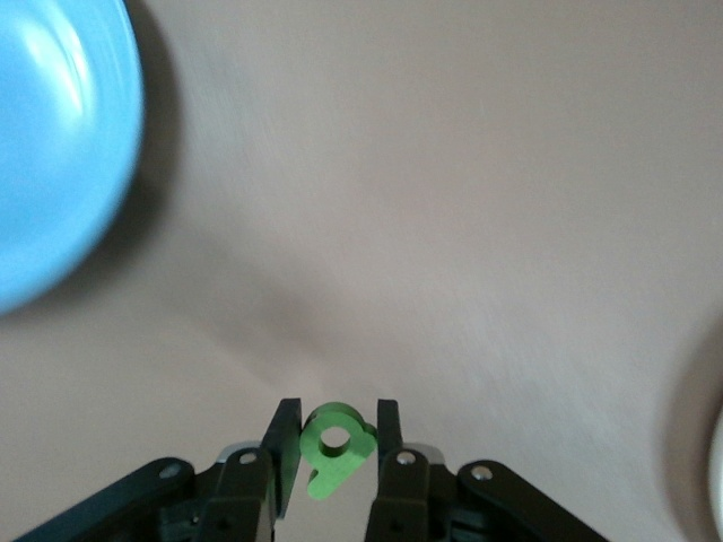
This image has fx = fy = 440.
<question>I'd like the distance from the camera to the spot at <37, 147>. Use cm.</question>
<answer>19.9cm.</answer>
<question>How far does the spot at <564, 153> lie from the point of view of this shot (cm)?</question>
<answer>22.1cm.</answer>
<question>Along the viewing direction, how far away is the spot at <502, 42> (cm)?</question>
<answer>21.4cm.</answer>
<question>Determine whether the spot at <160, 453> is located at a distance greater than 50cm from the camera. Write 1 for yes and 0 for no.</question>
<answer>0</answer>
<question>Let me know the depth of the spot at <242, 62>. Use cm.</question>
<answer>20.8cm.</answer>
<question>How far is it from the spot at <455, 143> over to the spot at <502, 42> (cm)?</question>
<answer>5.5cm.</answer>
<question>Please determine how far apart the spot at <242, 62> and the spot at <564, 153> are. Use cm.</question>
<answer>16.5cm.</answer>
